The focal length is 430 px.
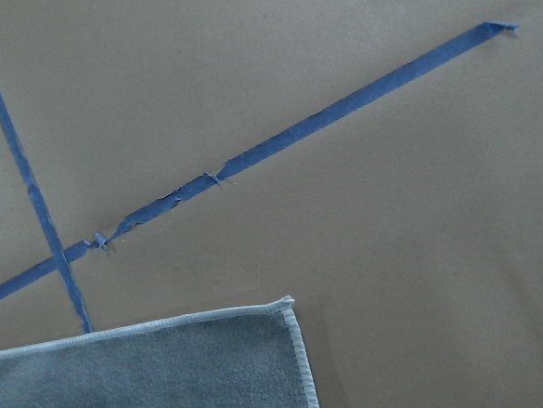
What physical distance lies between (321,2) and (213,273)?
18.2 centimetres

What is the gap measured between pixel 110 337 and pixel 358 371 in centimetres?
16.4

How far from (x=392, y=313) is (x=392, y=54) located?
0.15 meters

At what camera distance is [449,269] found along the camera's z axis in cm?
24.0

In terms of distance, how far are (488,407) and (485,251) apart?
0.282ft

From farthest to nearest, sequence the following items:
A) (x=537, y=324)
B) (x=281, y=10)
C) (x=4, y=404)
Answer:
(x=4, y=404) > (x=281, y=10) > (x=537, y=324)

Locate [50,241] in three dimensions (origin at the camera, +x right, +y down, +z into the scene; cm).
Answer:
(-15.8, 2.7, 31.2)

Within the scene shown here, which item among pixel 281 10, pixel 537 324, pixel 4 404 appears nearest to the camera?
pixel 537 324

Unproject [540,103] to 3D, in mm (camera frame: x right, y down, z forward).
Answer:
(146, -54, 228)

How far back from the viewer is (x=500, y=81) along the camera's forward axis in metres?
0.23

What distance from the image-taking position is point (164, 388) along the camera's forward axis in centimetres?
28.0

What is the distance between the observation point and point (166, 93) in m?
0.29

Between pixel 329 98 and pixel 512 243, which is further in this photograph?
pixel 329 98

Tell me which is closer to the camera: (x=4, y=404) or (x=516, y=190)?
(x=516, y=190)

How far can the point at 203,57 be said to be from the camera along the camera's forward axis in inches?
11.10

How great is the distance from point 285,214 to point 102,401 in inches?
6.99

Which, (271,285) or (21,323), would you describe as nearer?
(271,285)

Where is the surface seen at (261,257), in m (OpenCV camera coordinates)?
(-0.006, 0.034, 0.270)

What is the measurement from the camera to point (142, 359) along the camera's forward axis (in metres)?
0.28

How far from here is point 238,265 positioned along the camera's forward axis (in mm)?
274

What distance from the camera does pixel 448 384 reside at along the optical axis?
0.786ft

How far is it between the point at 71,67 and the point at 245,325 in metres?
0.22

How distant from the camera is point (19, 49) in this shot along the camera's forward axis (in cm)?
32.2
